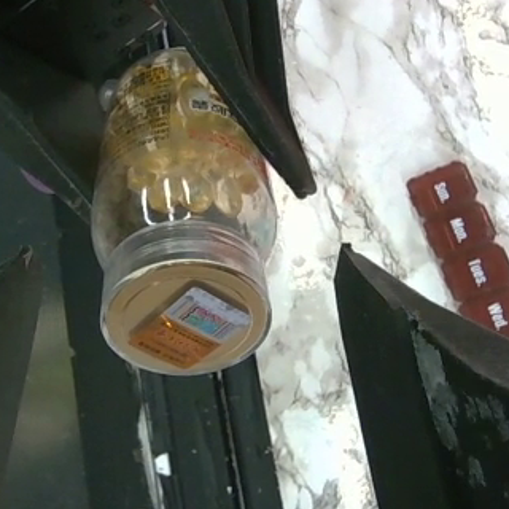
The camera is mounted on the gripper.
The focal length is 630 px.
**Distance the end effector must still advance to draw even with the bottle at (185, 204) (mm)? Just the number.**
10

